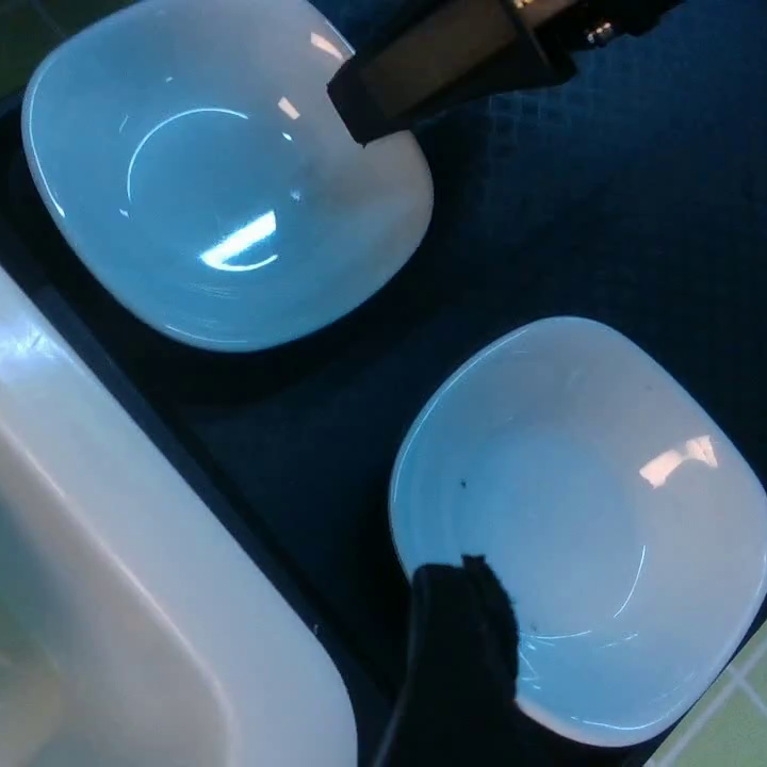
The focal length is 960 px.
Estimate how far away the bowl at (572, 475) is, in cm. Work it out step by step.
True span ≈ 12.9 cm
Edges: (454, 374), (714, 678)
Span in pixels = √((714 - 454)² + (678 - 374)²) = 400 px
Depth = focal length × true span / span in pixels = 960 × 12.9 / 400 = 31.0 cm
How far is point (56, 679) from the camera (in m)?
0.285
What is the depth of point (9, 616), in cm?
28.9
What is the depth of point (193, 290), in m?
0.325
